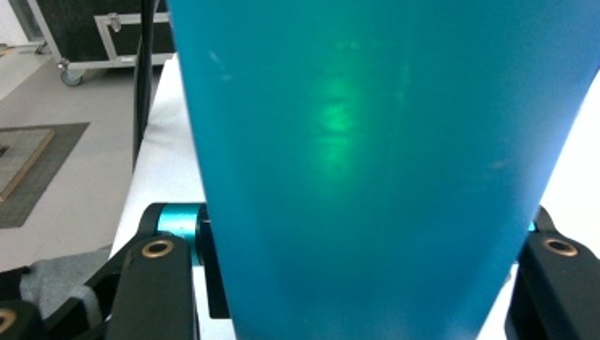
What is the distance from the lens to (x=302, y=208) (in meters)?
0.051

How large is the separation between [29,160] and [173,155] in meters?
1.465

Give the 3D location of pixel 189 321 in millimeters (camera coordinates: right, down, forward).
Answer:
(-17, 24, 54)

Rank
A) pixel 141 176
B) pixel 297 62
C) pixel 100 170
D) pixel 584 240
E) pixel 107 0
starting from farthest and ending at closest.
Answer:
1. pixel 107 0
2. pixel 100 170
3. pixel 141 176
4. pixel 584 240
5. pixel 297 62

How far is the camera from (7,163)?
135.1 centimetres

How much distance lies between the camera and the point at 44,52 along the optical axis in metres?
2.236

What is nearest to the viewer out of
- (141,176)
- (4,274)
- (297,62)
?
(297,62)

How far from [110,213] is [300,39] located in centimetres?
130.3

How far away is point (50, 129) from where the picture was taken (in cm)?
151.8

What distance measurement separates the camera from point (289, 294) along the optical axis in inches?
2.42

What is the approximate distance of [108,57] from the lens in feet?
5.654

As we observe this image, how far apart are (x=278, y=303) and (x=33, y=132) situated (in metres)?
1.872

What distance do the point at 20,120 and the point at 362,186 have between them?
2059 millimetres

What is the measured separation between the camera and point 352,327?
0.210ft

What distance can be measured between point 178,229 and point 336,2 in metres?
0.067

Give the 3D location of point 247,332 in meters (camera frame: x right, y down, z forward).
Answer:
(-0.011, 0.035, 0.075)

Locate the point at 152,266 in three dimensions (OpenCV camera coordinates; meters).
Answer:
(-0.028, 0.018, 0.066)

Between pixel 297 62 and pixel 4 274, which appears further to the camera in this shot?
pixel 4 274

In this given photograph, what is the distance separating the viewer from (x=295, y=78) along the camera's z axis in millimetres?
42

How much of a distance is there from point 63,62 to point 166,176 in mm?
1873

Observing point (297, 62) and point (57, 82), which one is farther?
point (57, 82)

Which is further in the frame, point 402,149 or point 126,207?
point 126,207

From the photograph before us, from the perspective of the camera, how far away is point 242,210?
5.4 centimetres
